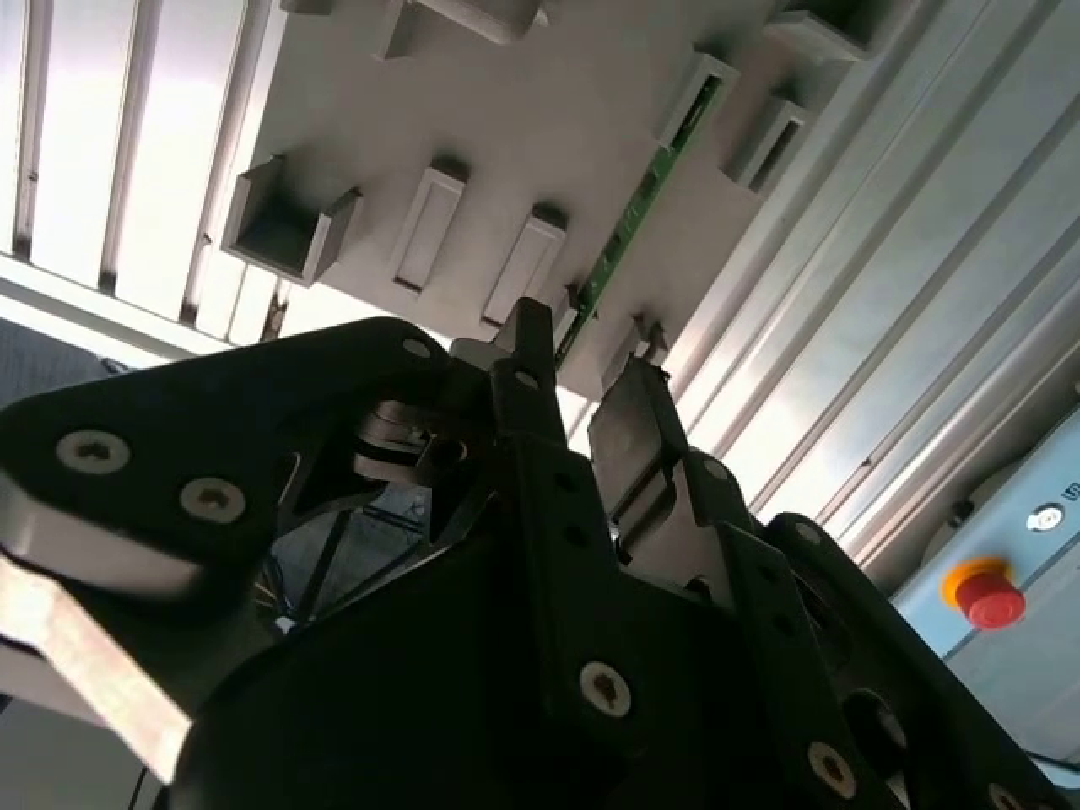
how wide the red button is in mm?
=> 28mm
